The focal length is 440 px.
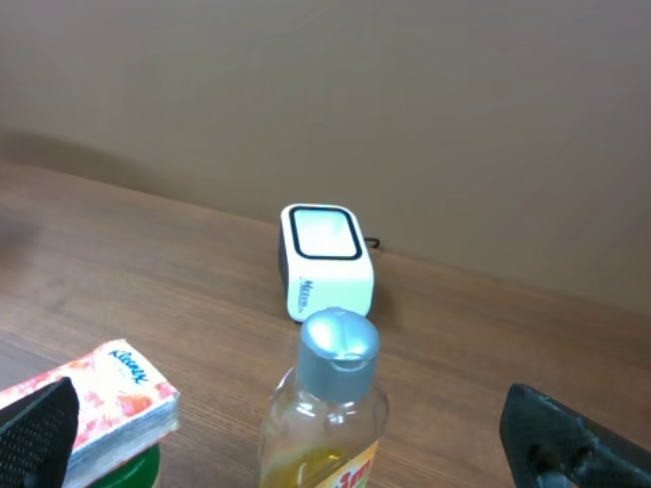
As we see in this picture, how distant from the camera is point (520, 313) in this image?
53.4 centimetres

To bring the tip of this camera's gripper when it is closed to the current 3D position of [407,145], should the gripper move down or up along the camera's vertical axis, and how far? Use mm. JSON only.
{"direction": "up", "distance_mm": 164}

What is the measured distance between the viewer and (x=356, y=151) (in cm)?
60.8

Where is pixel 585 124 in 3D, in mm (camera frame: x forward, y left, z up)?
(521, -294, 137)

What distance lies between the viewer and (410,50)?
1.782ft

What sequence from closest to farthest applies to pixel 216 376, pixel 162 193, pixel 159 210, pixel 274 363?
pixel 216 376 → pixel 274 363 → pixel 159 210 → pixel 162 193

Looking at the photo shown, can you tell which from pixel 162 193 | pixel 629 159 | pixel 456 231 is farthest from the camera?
pixel 162 193

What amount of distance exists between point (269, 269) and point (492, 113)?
1.084 feet

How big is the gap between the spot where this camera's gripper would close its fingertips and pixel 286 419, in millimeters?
95

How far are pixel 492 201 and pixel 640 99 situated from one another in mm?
181

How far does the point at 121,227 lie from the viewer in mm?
600

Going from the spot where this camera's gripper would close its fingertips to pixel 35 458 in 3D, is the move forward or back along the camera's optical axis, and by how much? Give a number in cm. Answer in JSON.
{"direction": "back", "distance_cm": 1.8}

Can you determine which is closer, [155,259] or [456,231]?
[155,259]

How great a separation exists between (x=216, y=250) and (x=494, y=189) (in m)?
0.367

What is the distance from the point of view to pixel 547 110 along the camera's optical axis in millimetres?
527

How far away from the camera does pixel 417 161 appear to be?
0.591m

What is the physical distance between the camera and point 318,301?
447 millimetres

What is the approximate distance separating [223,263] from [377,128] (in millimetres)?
269

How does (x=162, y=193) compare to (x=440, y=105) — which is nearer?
(x=440, y=105)

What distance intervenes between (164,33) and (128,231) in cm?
29.5

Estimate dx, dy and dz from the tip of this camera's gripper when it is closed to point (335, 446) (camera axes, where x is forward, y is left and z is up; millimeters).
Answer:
(82, -12, -46)

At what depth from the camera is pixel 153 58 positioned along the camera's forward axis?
0.642m

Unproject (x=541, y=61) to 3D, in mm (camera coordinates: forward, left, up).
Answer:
(510, -241, 205)

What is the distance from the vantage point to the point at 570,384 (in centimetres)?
42.9

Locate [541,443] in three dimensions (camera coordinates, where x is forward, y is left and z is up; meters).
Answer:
(0.084, -0.040, -0.037)

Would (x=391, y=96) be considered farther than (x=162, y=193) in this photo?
No

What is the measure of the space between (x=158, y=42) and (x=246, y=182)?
0.797 ft
